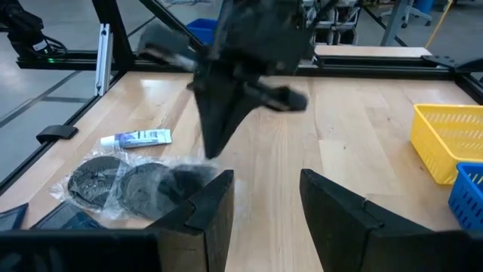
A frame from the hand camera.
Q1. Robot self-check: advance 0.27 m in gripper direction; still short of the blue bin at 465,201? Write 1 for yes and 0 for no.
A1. 0

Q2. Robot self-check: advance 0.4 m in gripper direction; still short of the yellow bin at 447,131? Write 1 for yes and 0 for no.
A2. 0

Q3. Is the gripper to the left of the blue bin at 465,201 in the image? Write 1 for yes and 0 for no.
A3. 1

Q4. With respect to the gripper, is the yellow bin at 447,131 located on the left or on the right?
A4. Looks like right.

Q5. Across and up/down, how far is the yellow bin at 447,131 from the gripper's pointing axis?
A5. It's 0.293 m to the right and 0.062 m down in the gripper's frame.

